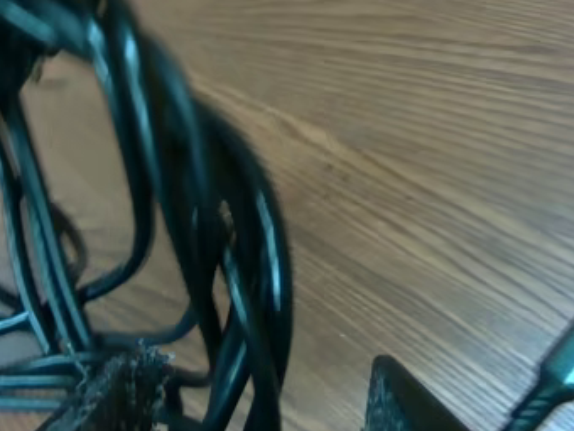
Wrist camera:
What distance is the spot at pixel (541, 92) from the camera at? Use a full sentence.
Answer: The distance between the lens and the spot at pixel (541, 92) is 0.359 metres.
closer one? the spot at pixel (480, 398) / the spot at pixel (313, 327)
Use a full sentence.
Answer: Between the spot at pixel (313, 327) and the spot at pixel (480, 398), the nearer to the camera turns out to be the spot at pixel (480, 398).
Checking: how far is the spot at pixel (443, 136) from my camera right now? Use a full sentence.
Answer: The photo places the spot at pixel (443, 136) at a depth of 0.374 metres.
The spot at pixel (390, 240) and the spot at pixel (130, 372): which of them is farther from the lens? Use a full sentence.
Answer: When the spot at pixel (390, 240) and the spot at pixel (130, 372) are compared by camera distance, the farther is the spot at pixel (390, 240).
